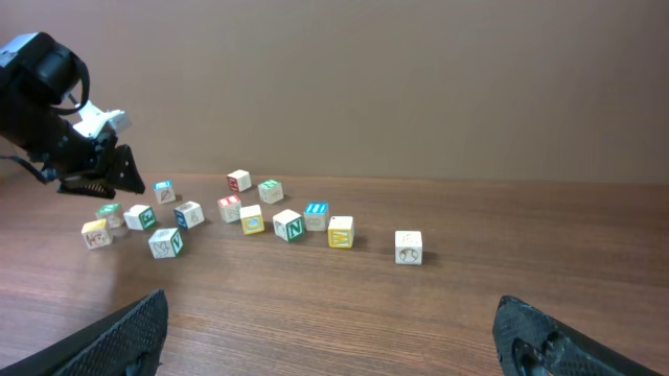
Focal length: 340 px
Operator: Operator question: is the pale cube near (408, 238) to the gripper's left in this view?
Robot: No
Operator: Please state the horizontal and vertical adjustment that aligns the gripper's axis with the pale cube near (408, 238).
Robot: Shift 8.8cm to the right and 14.9cm down.
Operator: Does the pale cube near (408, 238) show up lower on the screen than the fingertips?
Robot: No.
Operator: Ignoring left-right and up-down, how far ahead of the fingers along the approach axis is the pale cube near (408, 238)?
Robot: 26.6cm or so.
